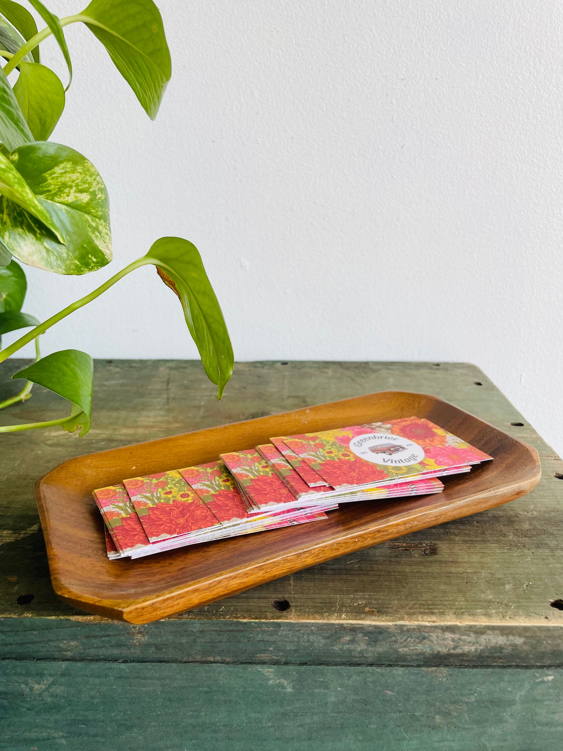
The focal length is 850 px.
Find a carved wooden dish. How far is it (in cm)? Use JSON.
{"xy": [260, 549], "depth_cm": 34.6}
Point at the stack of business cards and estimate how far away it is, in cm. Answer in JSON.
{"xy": [280, 483], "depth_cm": 38.2}
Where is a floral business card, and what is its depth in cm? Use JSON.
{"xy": [382, 452], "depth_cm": 40.9}
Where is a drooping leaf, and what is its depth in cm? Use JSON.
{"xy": [196, 305], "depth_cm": 34.5}
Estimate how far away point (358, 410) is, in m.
0.484
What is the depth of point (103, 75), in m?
0.551
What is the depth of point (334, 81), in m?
0.555
